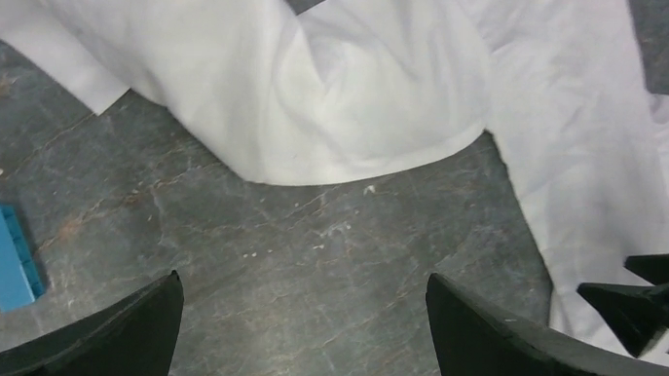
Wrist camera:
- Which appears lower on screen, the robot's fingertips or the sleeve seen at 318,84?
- The robot's fingertips
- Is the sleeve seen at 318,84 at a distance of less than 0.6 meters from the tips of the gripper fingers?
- Yes
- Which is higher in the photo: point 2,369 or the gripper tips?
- The gripper tips
